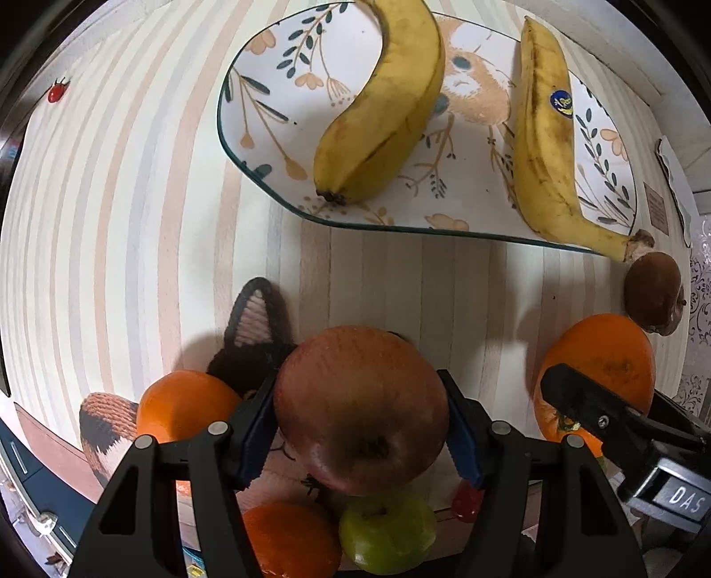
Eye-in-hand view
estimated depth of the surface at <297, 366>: 87 millimeters.
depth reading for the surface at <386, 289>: 129 millimeters.
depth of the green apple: 93 millimeters.
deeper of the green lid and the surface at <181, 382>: Green lid not visible.
